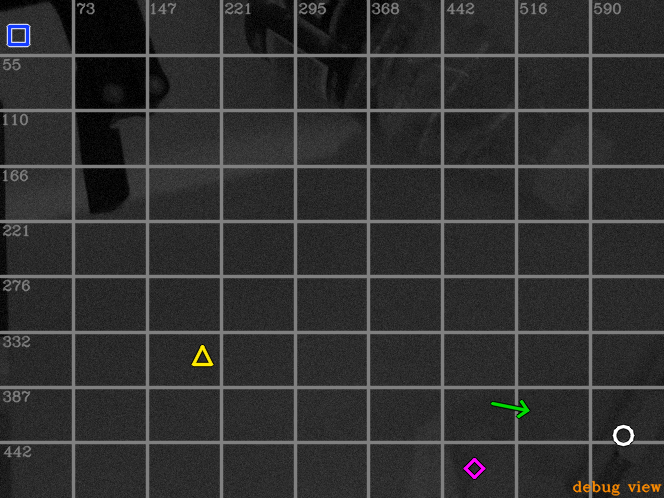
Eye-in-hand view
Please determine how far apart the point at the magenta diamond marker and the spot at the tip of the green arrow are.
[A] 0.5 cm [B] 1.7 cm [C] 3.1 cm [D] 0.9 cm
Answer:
C
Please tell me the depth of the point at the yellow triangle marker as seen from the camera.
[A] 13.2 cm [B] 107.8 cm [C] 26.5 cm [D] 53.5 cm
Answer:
C
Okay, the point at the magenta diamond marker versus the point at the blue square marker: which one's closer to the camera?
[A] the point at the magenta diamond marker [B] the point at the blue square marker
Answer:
A
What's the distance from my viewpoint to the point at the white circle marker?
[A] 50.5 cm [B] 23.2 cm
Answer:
B
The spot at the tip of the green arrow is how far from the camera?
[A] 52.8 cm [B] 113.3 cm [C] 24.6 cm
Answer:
C
